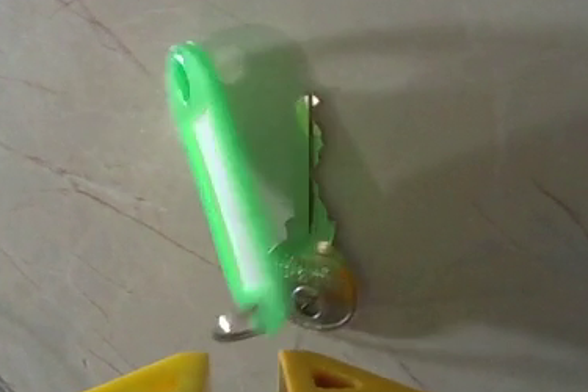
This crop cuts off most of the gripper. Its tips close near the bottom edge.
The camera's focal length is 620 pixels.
Is the green key at (x=237, y=187) less than 7 cm from the gripper's fingertips? Return a boolean.
true
